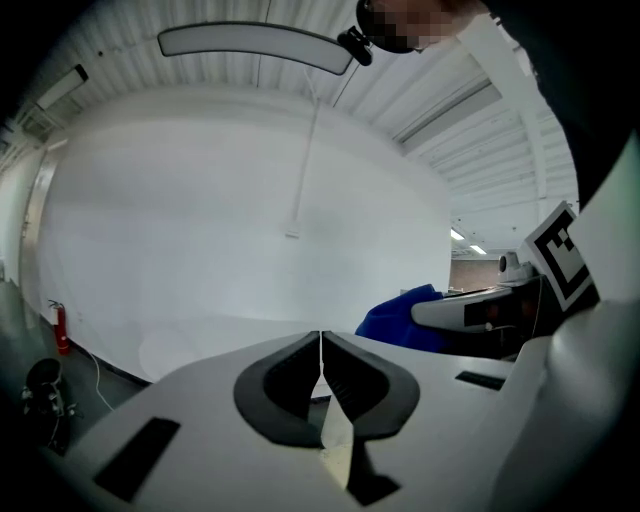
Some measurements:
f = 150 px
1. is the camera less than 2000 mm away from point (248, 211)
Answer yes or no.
yes
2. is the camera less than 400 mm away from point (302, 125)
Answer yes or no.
no
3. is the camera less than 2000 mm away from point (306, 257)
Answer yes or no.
yes
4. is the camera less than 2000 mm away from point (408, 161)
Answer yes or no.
yes
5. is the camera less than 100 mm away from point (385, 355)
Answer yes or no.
yes
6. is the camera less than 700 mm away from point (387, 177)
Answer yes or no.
no
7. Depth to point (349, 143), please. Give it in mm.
roughly 1024 mm
